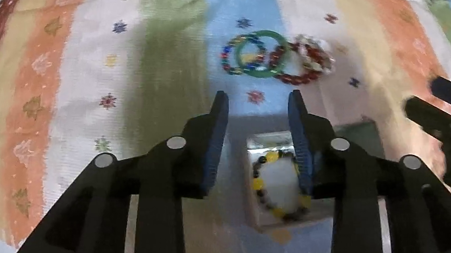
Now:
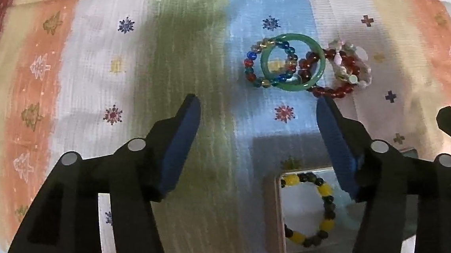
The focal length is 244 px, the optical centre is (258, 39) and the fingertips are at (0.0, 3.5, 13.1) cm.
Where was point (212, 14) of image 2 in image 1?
[193, 16]
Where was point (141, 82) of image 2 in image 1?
[133, 74]
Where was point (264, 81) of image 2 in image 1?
[238, 70]
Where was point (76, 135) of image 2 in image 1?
[75, 121]
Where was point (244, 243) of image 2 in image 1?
[224, 214]
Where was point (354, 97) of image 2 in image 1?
[319, 83]
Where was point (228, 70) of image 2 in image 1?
[207, 62]
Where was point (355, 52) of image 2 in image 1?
[319, 45]
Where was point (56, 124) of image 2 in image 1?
[57, 112]
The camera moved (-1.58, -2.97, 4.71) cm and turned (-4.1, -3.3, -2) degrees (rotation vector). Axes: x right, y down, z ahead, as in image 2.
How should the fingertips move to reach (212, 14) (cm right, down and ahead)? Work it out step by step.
Match in image 1: (193, 16)
Lens distortion: small
Without the rotation = (193, 16) rotated by (4.1, 3.3, 2) degrees = (208, -3)
Shift in y = -3 - 14 = -17 px
Pixels from centre = -3 - 39 = -42 px
Depth = (focal length * move down - pixels from centre * move ahead) / shift = (244 * (-2.97) - (-42) * 4.71) / (-17) = (-724.68 - (-197.82)) / (-17) = -526.86 / (-17) = 31.0 cm
Right of the camera = (x - centre x) * depth / focal length = (212 - 258) * 31.0 / 244 = -5.8 cm
Down from the camera = (y - centre y) * depth / focal length = (14 - 39) * 31.0 / 244 = -3.2 cm
Offset = (right, down, depth) - fingertips = (-5.8, -3.2, 31.0) - (0.0, 3.5, 13.1) = (-5.8, -6.7, 17.9) cm
Would the fingertips close on that exact spot? no
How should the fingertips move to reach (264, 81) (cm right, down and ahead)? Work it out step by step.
Match in image 1: (238, 70)
Lens distortion: small
Without the rotation = (238, 70) rotated by (4.1, 3.3, 2) degrees = (251, 52)
Shift in y = 52 - 81 = -29 px
Pixels from centre = 52 - 39 = 13 px
Depth = (focal length * move down - pixels from centre * move ahead) / shift = (244 * (-2.97) - 13 * 4.71) / (-29) = (-724.68 - 61.23) / (-29) = -785.91 / (-29) = 27.1 cm
Right of the camera = (x - centre x) * depth / focal length = (264 - 258) * 27.1 / 244 = 0.7 cm
Down from the camera = (y - centre y) * depth / focal length = (81 - 39) * 27.1 / 244 = 4.7 cm
Offset = (right, down, depth) - fingertips = (0.7, 4.7, 27.1) - (0.0, 3.5, 13.1) = (0.7, 1.2, 14.0) cm
Would the fingertips close on that exact spot? no
